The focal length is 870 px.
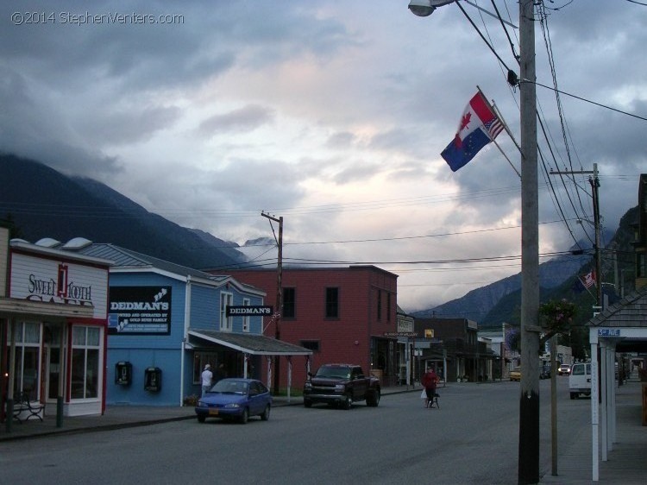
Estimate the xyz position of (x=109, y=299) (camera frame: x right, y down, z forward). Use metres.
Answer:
(-9.40, 2.52, 38.50)

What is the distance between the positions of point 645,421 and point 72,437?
56.2 ft

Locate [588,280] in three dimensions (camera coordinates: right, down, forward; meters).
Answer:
(12.31, 1.78, 40.59)

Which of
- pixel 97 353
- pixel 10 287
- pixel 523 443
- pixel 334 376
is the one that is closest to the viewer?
pixel 523 443

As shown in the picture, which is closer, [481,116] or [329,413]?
[481,116]

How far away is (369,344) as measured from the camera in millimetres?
59906

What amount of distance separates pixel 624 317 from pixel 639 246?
4093cm

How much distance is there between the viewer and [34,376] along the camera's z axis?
87.8 ft

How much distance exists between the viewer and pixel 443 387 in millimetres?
68625

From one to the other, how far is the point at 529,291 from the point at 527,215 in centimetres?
122

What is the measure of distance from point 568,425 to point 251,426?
10153 mm

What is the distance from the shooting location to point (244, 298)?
4497 cm

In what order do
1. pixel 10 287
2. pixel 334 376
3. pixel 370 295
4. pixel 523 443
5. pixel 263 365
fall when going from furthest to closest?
pixel 370 295 → pixel 263 365 → pixel 334 376 → pixel 10 287 → pixel 523 443

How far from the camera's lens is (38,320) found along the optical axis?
2666 centimetres

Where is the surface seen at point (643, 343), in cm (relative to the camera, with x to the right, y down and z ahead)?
(703, 220, 1919)

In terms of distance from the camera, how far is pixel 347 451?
1909cm

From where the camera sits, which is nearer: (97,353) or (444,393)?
(97,353)

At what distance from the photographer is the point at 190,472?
1516 centimetres

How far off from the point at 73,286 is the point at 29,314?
3962 millimetres

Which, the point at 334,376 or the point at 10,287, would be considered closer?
the point at 10,287

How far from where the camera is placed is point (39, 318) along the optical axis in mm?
26531

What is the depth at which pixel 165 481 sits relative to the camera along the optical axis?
547 inches

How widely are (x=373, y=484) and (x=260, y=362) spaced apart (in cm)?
3475
